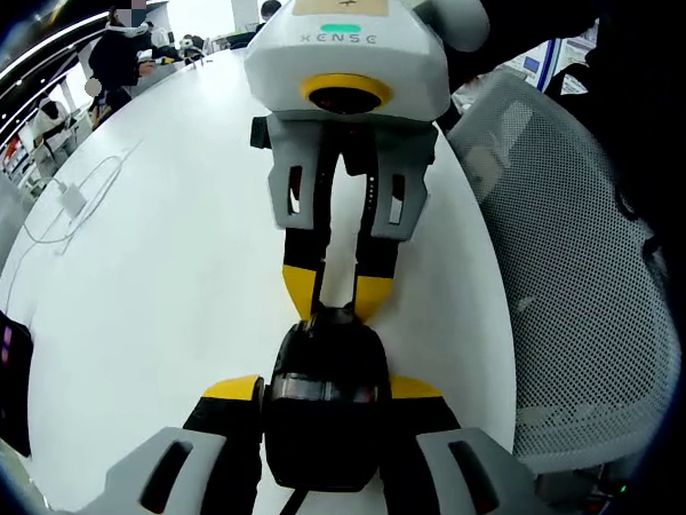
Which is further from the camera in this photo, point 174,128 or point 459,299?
point 174,128

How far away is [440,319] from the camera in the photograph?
7.10 inches

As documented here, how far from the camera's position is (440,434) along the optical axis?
0.187 ft

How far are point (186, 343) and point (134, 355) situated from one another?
6.4cm

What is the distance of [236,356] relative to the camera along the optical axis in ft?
0.509

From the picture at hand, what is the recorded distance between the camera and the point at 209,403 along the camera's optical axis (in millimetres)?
69

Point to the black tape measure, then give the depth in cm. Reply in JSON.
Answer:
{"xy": [325, 412], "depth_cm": 6.6}

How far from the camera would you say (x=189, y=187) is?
25.1 cm

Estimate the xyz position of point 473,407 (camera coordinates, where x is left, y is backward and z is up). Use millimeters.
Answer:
(-105, -142, -116)

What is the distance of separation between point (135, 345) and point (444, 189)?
0.362m

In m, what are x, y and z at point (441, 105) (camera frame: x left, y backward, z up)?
(-0.036, -0.068, 0.054)

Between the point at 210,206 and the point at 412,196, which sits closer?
the point at 412,196

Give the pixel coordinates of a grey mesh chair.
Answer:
[564, 295]

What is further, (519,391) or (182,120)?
(182,120)

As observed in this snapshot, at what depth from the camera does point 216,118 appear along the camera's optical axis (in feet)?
1.184

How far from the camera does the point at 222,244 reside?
20.7 cm

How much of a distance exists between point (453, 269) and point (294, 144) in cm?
16.9

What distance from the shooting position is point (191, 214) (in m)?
0.226

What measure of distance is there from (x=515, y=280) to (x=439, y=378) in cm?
14.4
